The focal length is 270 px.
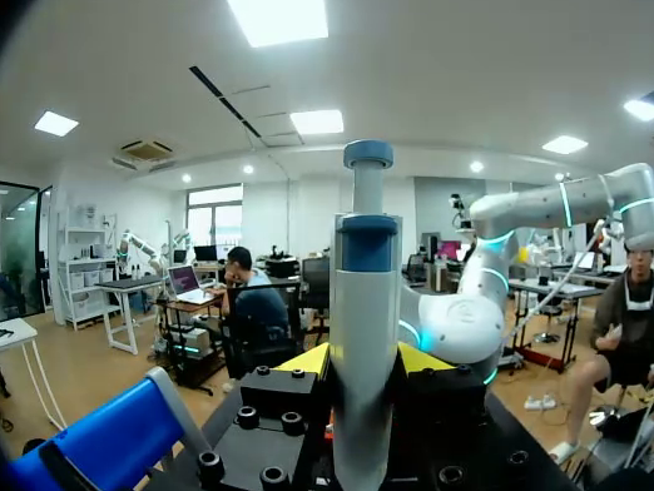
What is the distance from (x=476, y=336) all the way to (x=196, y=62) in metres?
2.441

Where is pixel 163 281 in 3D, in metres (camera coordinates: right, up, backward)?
(-1.703, -0.359, -2.360)

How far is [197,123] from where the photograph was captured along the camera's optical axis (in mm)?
2716

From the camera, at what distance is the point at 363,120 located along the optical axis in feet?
9.906

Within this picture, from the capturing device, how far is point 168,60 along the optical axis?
4.819ft

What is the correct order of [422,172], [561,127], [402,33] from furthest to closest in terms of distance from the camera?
[422,172] → [561,127] → [402,33]

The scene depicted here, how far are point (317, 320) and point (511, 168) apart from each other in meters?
4.534

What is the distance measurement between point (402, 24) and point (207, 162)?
3.579 meters

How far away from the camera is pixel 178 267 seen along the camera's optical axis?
1.972m

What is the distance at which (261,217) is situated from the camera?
559.6cm

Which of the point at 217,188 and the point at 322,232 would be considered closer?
the point at 322,232

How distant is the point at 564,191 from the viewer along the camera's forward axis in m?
0.394

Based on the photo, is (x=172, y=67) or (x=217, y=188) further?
(x=217, y=188)

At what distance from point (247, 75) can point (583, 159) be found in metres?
5.654

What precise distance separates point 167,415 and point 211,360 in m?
2.562

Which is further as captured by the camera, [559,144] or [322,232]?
[322,232]

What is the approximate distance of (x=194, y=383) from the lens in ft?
5.975

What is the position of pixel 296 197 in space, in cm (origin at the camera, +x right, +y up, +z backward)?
(-65.5, 100.8, -552.3)

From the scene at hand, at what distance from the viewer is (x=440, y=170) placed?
4734 millimetres

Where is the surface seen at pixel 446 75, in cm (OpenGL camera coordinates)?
(102.9, 155.6, -187.1)

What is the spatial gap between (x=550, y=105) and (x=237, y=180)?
18.499ft

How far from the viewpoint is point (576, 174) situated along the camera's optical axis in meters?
3.474

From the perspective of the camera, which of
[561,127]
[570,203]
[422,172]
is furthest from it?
[422,172]
